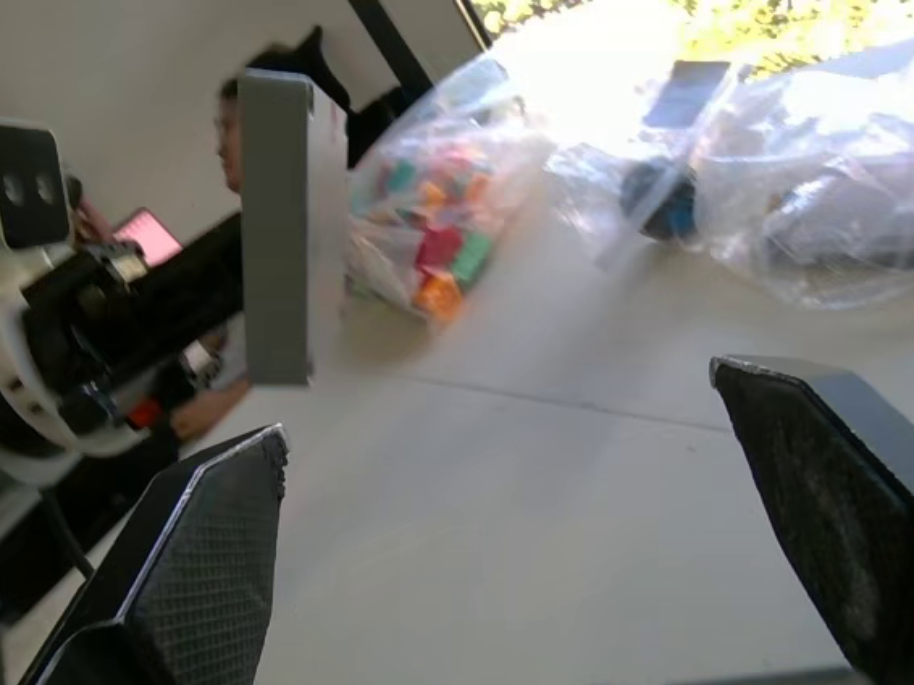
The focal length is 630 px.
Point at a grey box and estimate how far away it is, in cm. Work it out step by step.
Pixel: (293, 226)
Edges: (292, 75), (298, 384)
Span in pixels = √((298 - 292)² + (384 - 75)²) = 309 px
True span ≈ 7.3 cm
Depth = focal length · true span / span in pixels = 630 · 7.3 / 309 = 14.9 cm
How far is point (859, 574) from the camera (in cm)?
6.8
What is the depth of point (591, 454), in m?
0.294
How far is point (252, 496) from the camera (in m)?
0.087
